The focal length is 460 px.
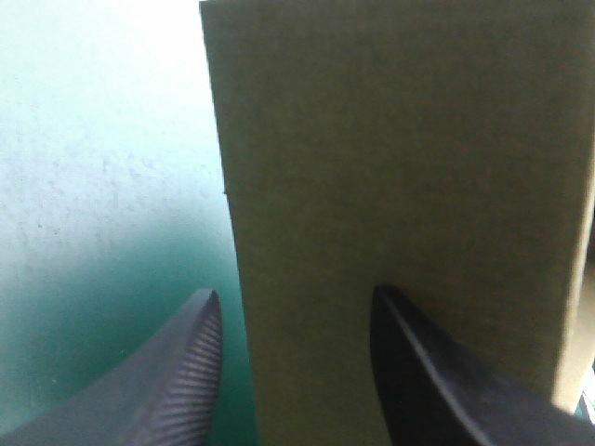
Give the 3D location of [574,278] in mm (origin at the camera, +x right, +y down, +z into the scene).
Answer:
(58, 16, 96)

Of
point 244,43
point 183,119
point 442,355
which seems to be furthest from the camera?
point 183,119

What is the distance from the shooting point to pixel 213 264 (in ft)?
1.225

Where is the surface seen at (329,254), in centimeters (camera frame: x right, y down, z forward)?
(1.0, 1.5, 12.5)

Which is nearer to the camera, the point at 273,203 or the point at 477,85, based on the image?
the point at 477,85

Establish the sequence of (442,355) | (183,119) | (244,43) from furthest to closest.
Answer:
(183,119), (244,43), (442,355)

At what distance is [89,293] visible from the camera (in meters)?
0.302

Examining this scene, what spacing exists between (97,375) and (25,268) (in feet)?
0.260

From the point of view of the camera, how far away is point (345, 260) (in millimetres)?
123

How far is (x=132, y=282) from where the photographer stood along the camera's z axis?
0.324 metres

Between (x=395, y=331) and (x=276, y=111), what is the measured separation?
2.41 inches

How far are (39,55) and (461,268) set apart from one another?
0.340 meters

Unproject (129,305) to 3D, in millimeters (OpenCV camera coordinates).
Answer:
(-112, 72, 317)

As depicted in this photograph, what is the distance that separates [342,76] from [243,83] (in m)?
0.028

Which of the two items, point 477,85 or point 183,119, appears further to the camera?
point 183,119

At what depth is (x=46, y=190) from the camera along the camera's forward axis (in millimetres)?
306

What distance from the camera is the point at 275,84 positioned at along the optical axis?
0.385ft

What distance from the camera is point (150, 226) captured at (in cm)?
34.7

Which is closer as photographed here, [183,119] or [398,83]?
[398,83]

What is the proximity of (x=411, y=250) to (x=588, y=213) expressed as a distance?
0.037 metres

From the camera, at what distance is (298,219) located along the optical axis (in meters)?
0.127

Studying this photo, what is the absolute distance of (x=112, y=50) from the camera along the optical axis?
1.241ft

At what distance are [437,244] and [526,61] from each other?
0.044 metres
